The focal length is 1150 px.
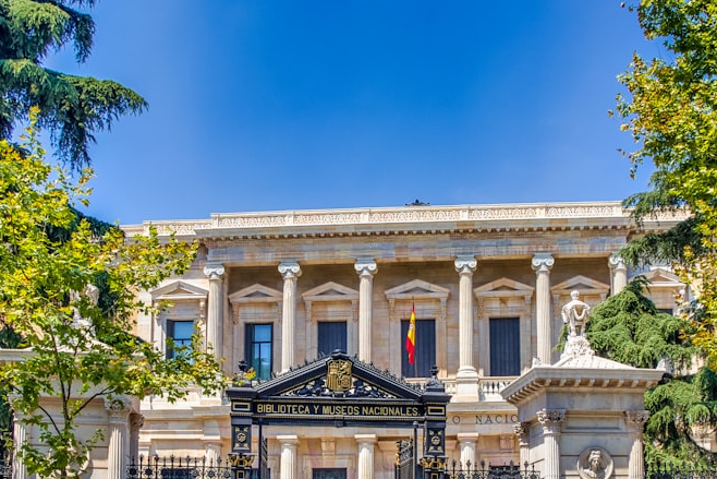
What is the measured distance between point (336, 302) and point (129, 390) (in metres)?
31.1

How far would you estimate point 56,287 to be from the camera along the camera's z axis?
15.4 meters

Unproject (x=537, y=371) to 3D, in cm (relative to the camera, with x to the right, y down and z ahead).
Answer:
(279, 205, 1783)

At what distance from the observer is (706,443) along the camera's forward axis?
42.6 meters

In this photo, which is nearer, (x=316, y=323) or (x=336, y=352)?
(x=336, y=352)

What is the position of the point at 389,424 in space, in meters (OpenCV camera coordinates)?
(0.51, 3.04, 18.84)

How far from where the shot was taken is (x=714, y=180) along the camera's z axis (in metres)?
19.6

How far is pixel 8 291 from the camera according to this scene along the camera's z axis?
1536cm

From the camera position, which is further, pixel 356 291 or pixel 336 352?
pixel 356 291

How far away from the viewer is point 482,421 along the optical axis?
42296 mm

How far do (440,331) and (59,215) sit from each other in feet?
103

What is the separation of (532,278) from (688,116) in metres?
26.0

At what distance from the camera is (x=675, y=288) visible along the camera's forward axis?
43556 mm

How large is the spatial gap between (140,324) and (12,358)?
2910cm

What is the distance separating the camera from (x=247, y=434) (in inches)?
743

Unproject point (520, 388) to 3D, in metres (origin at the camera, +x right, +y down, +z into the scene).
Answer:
(2.67, 2.46, 18.89)

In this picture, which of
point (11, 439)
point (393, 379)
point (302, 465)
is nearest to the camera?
point (393, 379)

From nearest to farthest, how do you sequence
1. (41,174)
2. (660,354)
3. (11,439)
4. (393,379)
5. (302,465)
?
(41,174)
(393,379)
(11,439)
(660,354)
(302,465)

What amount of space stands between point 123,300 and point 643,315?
16316 millimetres

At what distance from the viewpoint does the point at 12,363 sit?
626 inches

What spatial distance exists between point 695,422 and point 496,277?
20.8 meters

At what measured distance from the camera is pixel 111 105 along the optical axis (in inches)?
1124

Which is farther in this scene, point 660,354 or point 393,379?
point 660,354
